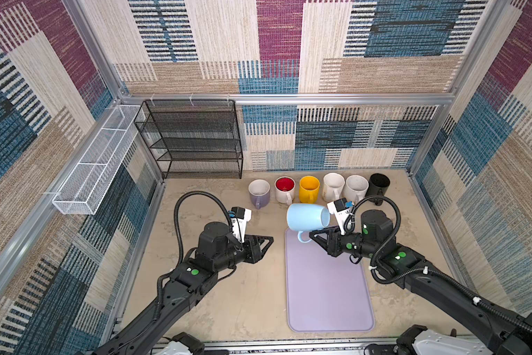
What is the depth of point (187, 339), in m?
0.669
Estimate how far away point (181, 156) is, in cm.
119.1
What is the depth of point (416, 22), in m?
0.793
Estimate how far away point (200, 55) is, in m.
0.857
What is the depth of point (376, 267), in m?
0.600
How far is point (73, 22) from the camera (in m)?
0.752
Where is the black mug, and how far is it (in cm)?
(378, 182), 107.0 cm
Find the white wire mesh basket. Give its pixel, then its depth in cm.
(82, 193), 71.3 cm
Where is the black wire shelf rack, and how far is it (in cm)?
(188, 139), 112.4 cm
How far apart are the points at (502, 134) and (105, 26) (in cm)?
121.5
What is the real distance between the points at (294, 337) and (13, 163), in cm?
82.9
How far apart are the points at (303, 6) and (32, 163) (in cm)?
81.0
